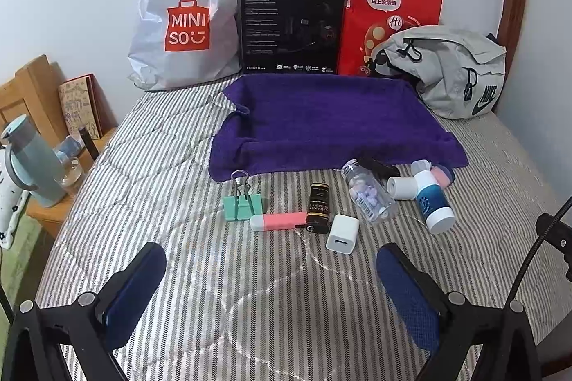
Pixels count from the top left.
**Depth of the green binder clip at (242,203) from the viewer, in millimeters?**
269 mm

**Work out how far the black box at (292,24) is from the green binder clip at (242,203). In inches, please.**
15.3 in

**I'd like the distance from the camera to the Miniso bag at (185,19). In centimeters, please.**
37.5 cm

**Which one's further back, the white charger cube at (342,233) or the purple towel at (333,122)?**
the purple towel

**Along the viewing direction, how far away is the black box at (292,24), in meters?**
0.448 m

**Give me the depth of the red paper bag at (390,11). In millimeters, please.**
392 mm

